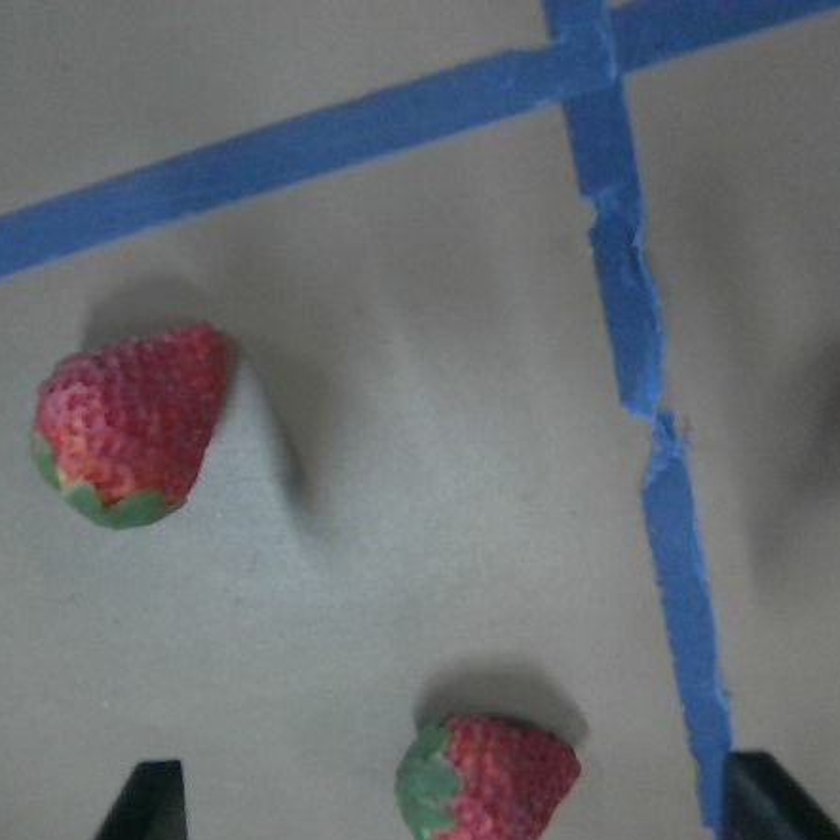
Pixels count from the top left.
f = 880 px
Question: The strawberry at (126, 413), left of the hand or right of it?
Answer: Left, judging by the image.

